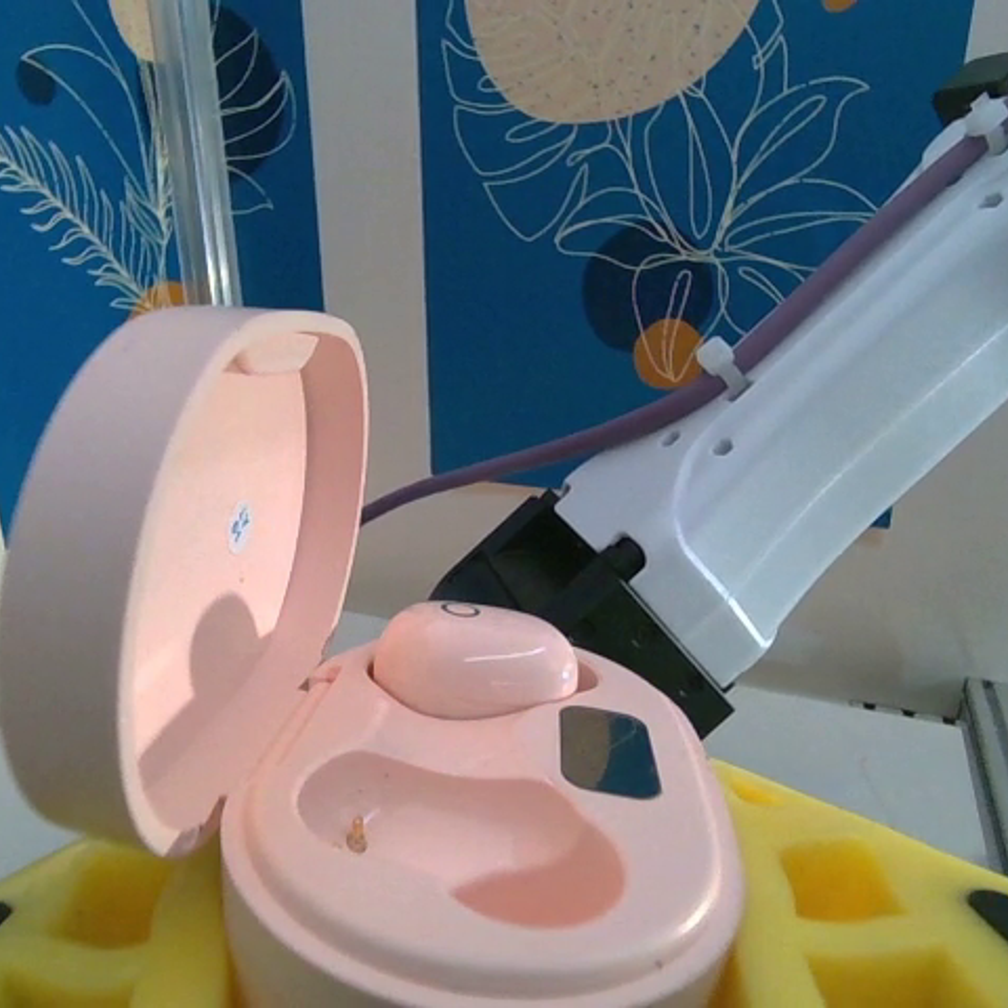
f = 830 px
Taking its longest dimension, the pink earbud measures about 2.2 centimetres.
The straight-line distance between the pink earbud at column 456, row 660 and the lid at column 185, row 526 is 3.3 centimetres.
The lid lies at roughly 6.5 centimetres from the camera.
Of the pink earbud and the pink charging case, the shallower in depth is the pink charging case.
